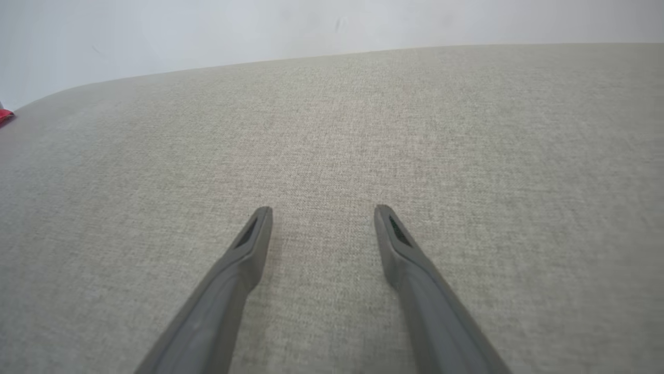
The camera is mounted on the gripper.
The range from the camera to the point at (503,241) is 9.6 cm.
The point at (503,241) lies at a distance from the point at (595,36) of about 53.6 cm.
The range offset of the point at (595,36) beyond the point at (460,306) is 31.1 cm.
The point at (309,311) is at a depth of 9.1 cm.
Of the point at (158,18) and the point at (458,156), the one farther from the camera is the point at (158,18).
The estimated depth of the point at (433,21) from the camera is 41.2 cm.
